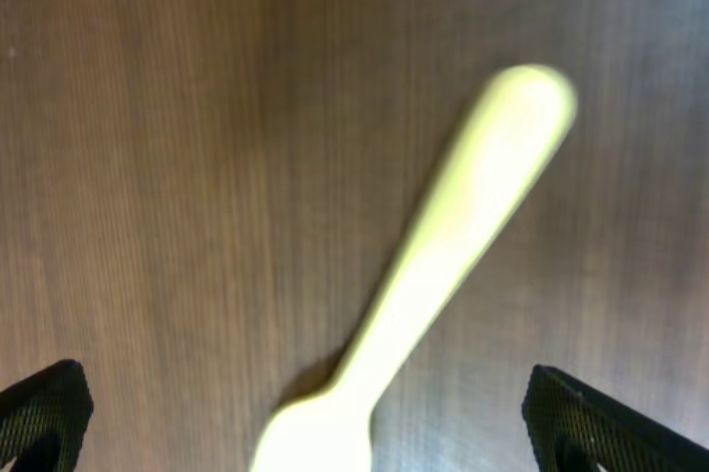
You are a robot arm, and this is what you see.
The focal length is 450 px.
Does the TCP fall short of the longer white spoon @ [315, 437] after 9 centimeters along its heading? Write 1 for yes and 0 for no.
0

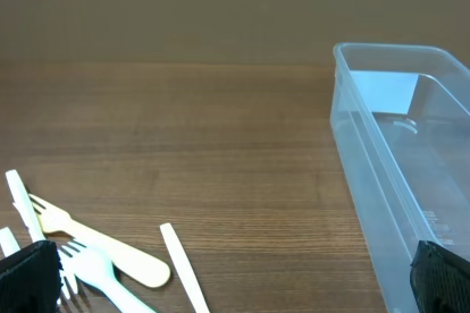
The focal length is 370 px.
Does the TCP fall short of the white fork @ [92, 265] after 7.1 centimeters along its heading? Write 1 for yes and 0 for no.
1

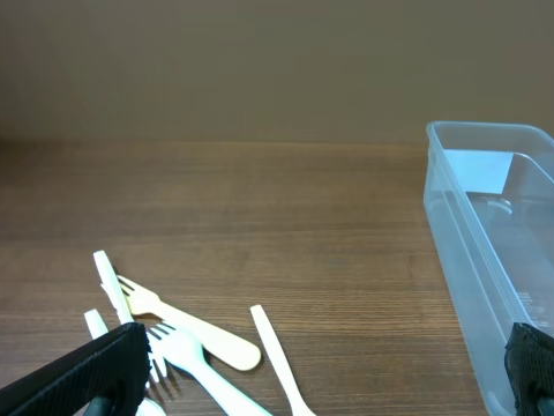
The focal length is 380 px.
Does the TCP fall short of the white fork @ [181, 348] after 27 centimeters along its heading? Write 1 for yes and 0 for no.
0

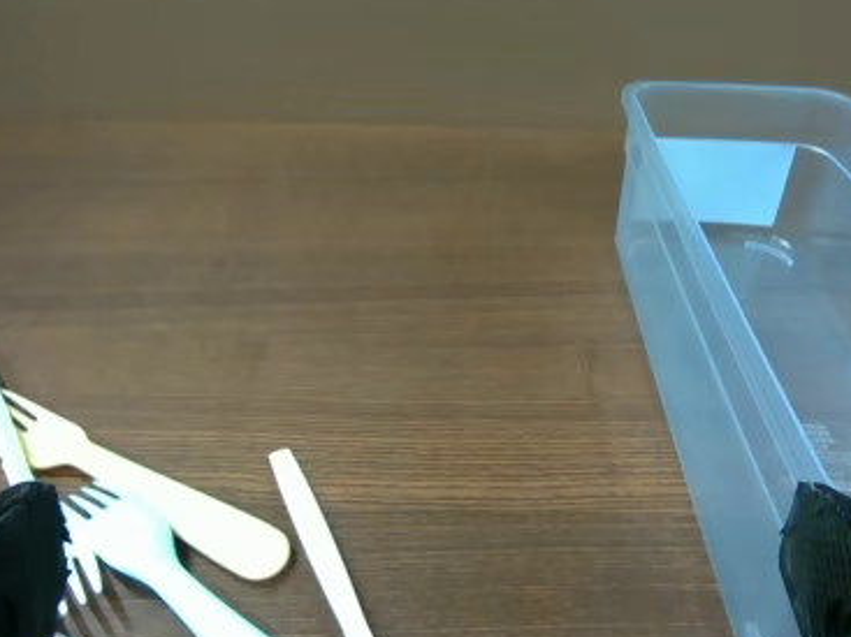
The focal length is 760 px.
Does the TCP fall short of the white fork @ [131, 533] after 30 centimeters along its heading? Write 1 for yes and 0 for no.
0

